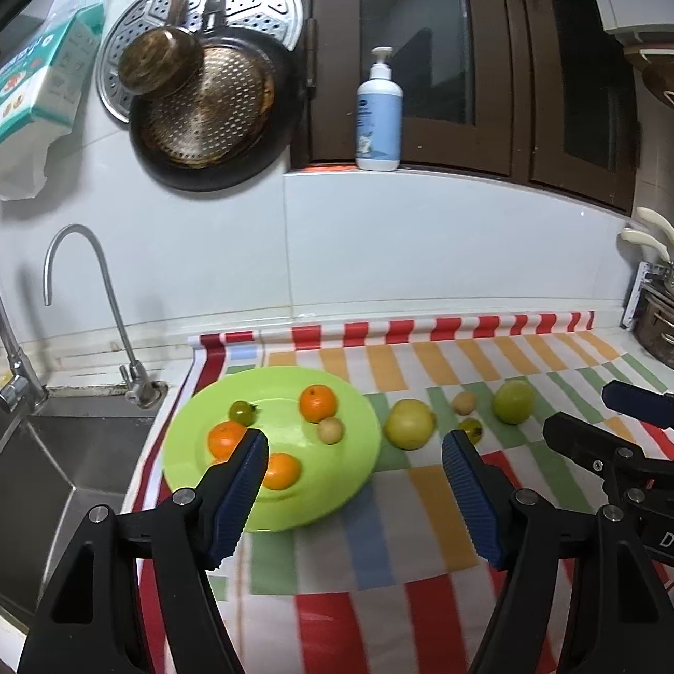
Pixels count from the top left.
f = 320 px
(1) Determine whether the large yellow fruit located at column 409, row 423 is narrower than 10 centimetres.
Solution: Yes
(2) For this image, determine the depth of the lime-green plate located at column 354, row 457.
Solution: Depth: 28.3 centimetres.
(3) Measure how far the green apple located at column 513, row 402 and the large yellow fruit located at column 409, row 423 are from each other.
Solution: It comes to 12.7 centimetres.
